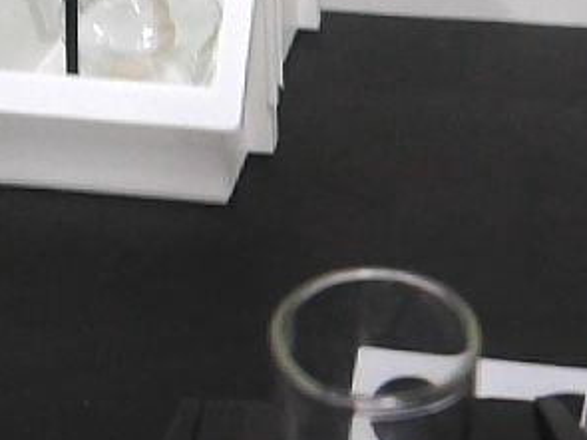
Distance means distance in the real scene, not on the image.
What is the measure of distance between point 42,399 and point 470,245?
17.8 cm

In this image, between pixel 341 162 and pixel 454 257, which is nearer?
pixel 454 257

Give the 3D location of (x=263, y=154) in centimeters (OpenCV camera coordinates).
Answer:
(-1.4, -3.1, 46.7)

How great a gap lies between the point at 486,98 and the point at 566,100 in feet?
0.136

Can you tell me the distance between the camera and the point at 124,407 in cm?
34.1

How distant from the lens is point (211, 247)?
410 millimetres

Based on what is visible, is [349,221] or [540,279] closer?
[540,279]

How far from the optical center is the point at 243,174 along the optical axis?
45.4 cm

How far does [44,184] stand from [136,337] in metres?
0.110

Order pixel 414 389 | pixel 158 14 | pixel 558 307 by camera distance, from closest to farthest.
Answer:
1. pixel 414 389
2. pixel 558 307
3. pixel 158 14

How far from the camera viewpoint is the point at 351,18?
0.591 m

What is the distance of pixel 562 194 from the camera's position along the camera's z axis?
437 millimetres

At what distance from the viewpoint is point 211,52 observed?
0.479 meters

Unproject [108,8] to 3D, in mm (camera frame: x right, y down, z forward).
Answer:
(-85, -98, 464)

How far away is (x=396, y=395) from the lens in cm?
8.7

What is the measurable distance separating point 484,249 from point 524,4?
23.2 cm

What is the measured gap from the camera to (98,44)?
46.0 centimetres

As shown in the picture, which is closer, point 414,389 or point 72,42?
point 414,389

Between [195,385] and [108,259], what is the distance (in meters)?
0.081

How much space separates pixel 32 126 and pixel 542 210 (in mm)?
219

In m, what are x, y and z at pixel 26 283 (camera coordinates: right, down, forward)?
(-0.104, 0.025, 0.395)

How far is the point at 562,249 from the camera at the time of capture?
404 mm

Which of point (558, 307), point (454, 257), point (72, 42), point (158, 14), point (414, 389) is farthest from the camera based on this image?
point (158, 14)
